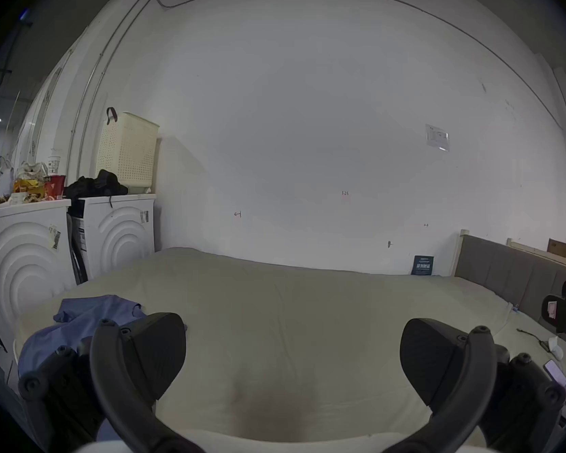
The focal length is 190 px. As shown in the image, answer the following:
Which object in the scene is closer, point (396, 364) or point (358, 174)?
point (396, 364)

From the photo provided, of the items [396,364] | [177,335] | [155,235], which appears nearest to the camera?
[177,335]

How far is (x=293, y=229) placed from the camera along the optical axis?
1158 millimetres

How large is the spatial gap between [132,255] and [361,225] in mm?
1408

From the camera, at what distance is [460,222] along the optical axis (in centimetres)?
100.7

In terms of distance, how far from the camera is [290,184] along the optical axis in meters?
1.127

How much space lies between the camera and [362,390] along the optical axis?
0.296 meters

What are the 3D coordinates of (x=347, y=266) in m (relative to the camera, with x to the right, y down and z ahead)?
(0.405, 0.254, 1.146)

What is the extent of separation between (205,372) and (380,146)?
1.339 metres

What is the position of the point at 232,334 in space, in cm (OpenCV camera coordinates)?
(-14.5, 30.0, 47.4)

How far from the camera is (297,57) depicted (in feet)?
3.293

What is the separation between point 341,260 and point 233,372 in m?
0.942

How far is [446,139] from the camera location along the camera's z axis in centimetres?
95.1

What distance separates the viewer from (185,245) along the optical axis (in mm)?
1264

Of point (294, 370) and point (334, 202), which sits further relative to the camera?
point (334, 202)

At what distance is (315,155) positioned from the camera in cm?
108.9

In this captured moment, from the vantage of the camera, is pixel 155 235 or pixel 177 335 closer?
pixel 177 335

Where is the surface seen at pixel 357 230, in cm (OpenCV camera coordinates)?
(45.0, 2.4, 111.4)

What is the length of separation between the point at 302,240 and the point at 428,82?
1.551m

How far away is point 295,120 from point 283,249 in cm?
80.2

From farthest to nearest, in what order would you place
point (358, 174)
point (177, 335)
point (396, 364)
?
point (358, 174) → point (396, 364) → point (177, 335)

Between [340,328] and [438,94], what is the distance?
5.537 feet

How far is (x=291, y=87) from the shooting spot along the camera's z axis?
104.3 cm
